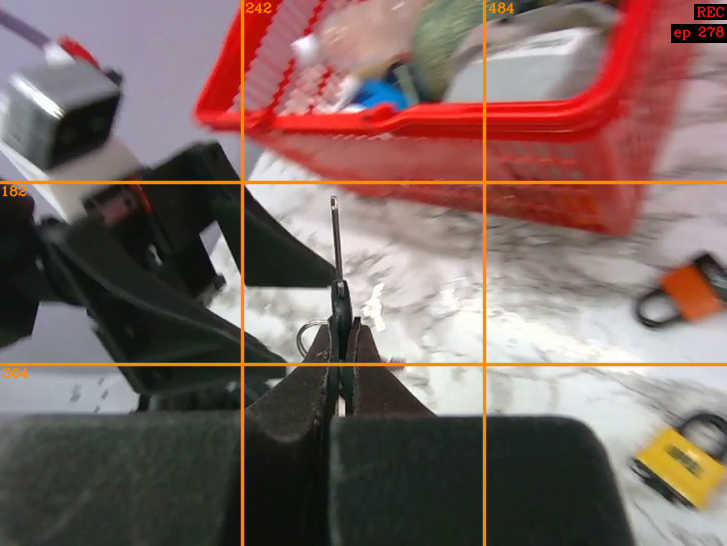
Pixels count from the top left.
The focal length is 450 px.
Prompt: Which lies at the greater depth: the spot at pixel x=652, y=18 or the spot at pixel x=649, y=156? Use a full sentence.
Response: Between the spot at pixel x=652, y=18 and the spot at pixel x=649, y=156, the greater distance from the camera belongs to the spot at pixel x=649, y=156.

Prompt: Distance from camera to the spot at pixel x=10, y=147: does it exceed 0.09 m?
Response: Yes

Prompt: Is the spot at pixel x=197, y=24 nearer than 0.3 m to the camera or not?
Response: No

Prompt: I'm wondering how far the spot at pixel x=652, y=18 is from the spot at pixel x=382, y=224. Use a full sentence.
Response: Measured point to point, the spot at pixel x=382, y=224 and the spot at pixel x=652, y=18 are 0.408 m apart.

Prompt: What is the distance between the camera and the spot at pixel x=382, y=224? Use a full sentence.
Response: Looking through the camera, the spot at pixel x=382, y=224 is about 0.602 m away.

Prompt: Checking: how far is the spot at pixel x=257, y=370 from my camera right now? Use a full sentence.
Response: The spot at pixel x=257, y=370 is at a depth of 0.225 m.

